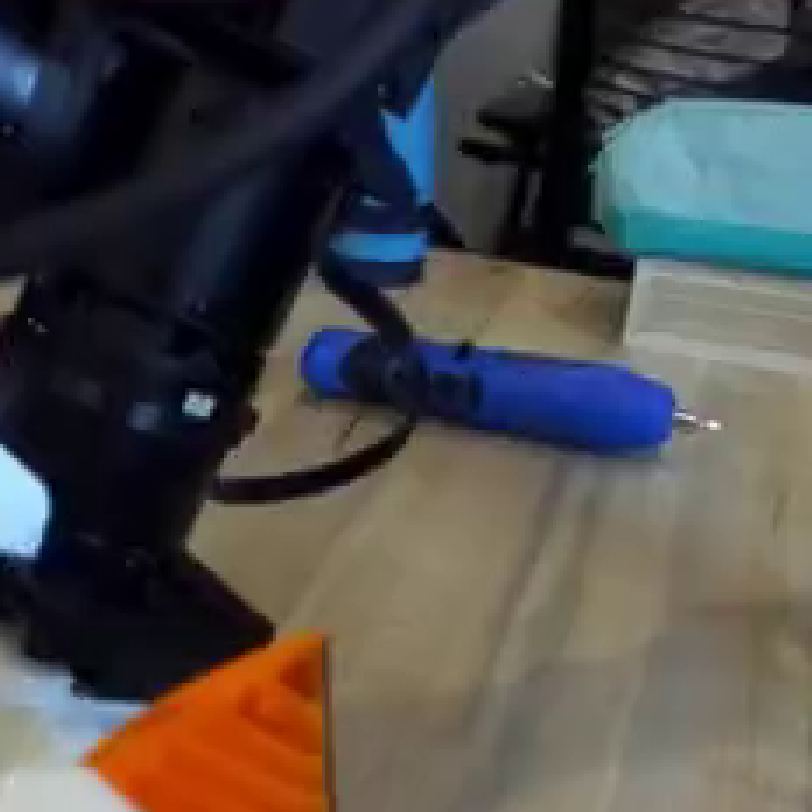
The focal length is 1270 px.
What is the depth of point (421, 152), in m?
0.891
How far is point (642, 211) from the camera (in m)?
0.811
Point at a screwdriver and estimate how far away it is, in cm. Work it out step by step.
Location: (586, 407)
Endpoints: (301, 368), (717, 425)
Span in the image = sqrt((717 - 301)^2 + (425 - 368)^2) = 420 px
Real span ≈ 24.4 cm
Depth = focal length * real span / span in the image = 1270 * 24.4 / 420 = 73.8 cm
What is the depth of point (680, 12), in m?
1.672
